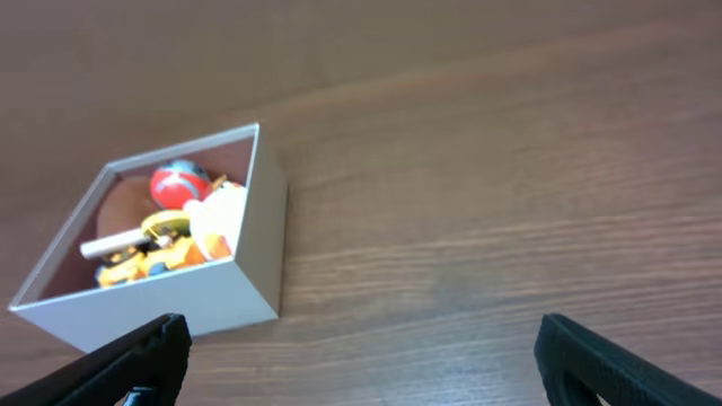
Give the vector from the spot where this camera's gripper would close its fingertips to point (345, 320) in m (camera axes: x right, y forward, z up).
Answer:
(-0.010, 0.218, -0.067)

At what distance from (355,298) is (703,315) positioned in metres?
0.251

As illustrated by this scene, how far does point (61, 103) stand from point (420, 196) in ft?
2.330

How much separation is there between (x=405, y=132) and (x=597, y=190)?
23.2 cm

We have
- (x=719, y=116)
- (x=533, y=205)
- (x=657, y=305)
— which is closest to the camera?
(x=657, y=305)

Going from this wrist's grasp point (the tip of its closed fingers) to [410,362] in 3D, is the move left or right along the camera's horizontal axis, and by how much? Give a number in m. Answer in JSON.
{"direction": "right", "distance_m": 0.040}

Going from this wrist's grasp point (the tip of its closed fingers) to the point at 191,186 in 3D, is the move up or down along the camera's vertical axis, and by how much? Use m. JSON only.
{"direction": "up", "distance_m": 0.050}

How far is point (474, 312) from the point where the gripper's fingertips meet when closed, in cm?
22.3

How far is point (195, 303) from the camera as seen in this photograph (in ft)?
0.995

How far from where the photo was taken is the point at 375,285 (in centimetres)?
33.1

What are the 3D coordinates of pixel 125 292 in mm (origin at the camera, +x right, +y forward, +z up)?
(-183, 286, -72)

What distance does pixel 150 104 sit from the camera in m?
0.680

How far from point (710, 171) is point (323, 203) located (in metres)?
0.375

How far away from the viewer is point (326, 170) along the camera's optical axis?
47.1 centimetres

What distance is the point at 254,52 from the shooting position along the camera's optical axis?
0.609 meters

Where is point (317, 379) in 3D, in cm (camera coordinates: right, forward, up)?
(-3.1, 28.3, -13.8)

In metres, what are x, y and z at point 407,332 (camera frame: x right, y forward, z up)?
(0.040, 0.293, -0.105)

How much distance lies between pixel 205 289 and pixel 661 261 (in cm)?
35.9

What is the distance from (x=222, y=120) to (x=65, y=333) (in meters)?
0.424

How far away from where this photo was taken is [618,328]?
256 mm

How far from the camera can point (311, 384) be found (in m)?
0.281

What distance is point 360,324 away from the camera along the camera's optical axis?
308 mm

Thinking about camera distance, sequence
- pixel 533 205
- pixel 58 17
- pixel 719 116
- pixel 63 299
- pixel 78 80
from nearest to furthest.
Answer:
pixel 63 299
pixel 533 205
pixel 719 116
pixel 58 17
pixel 78 80

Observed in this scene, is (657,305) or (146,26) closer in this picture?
(657,305)

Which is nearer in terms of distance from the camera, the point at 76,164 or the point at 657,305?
the point at 657,305

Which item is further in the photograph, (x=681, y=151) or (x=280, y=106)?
(x=280, y=106)

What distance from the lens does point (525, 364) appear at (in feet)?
0.836
